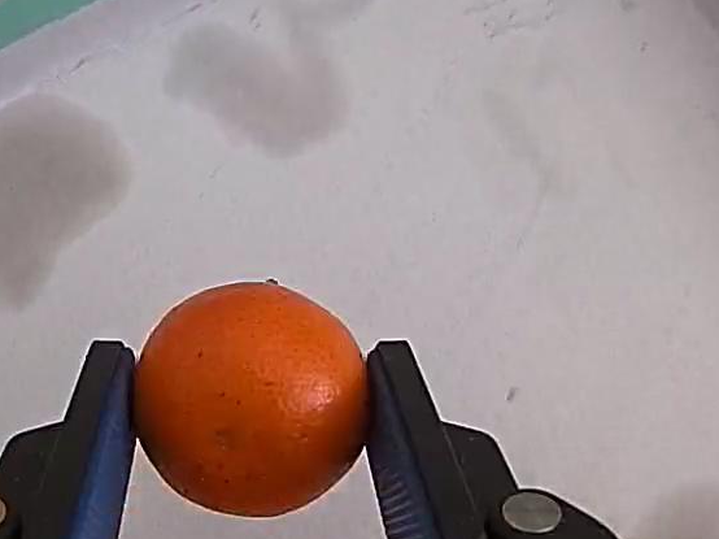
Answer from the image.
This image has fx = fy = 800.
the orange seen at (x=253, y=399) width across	32mm.
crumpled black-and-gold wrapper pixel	Crumpled black-and-gold wrapper not visible.
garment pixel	Not in frame.
